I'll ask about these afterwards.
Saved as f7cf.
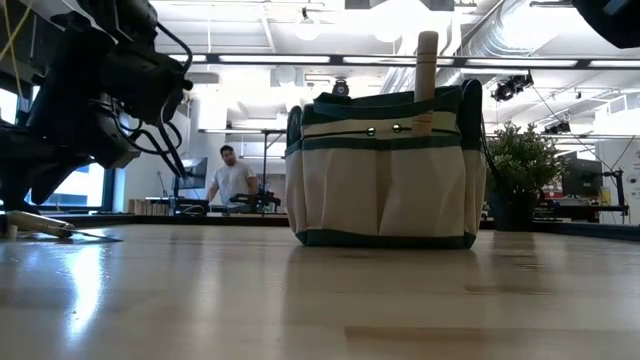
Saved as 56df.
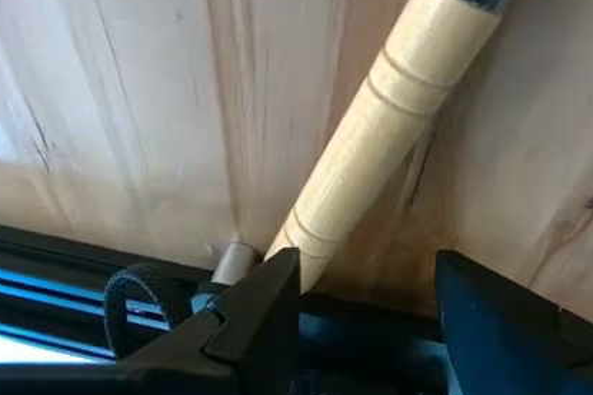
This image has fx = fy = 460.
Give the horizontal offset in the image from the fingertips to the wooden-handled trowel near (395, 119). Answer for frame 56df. Right: 0.5cm
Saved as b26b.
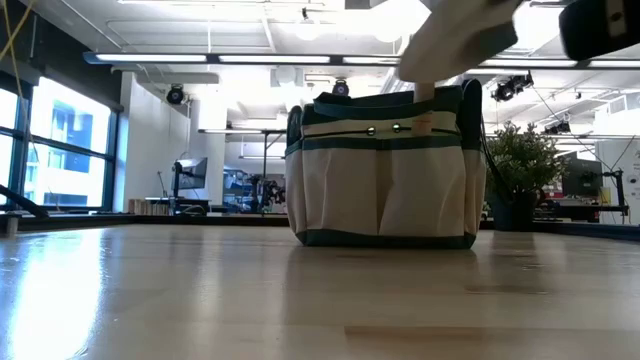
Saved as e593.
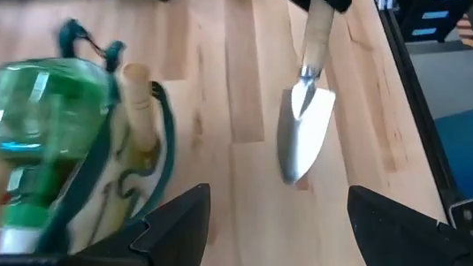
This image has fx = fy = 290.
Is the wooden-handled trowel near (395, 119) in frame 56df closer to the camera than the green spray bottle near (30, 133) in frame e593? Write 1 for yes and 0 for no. 1
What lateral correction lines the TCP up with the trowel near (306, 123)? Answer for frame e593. Right: 2.7cm
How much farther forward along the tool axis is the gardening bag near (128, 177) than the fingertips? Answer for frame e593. 10.4cm
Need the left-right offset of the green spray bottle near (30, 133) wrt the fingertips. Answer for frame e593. Left: 16.4cm
